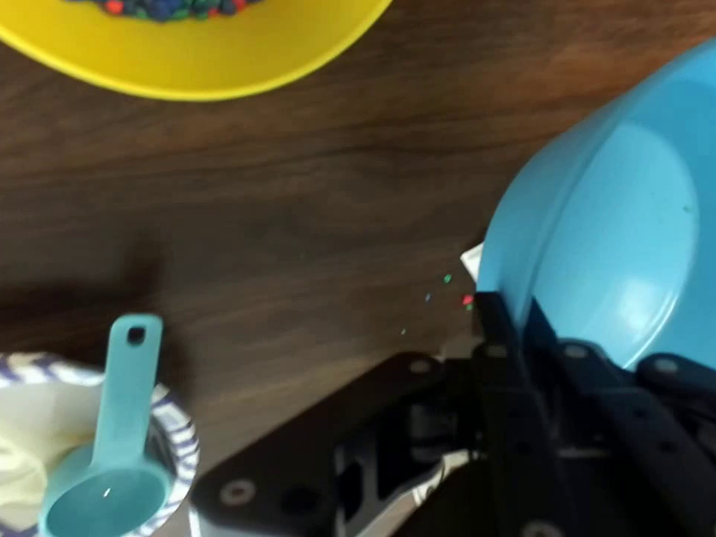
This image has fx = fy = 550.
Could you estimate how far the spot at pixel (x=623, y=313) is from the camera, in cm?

22.6

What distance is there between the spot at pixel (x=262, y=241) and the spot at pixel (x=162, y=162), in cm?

6.4

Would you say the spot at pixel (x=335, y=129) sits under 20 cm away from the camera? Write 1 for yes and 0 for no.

0

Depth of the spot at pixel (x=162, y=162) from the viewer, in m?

0.271

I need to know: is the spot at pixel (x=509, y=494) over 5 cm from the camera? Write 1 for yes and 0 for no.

1

